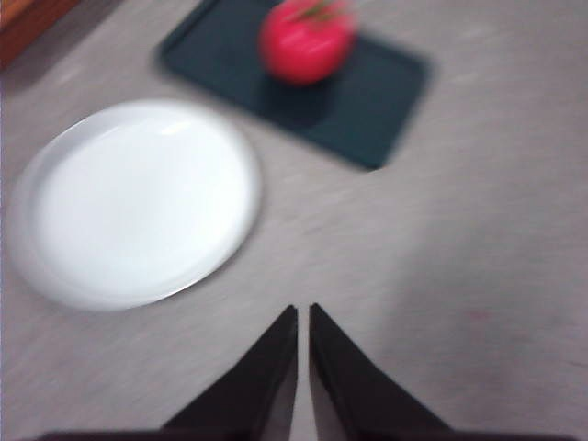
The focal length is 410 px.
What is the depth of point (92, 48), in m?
0.43
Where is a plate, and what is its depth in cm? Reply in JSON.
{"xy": [138, 201], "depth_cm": 35.8}
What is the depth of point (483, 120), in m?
0.45
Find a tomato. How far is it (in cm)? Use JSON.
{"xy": [307, 38], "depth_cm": 38.2}
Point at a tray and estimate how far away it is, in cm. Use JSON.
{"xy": [367, 109], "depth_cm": 43.2}
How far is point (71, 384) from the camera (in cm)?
29.3
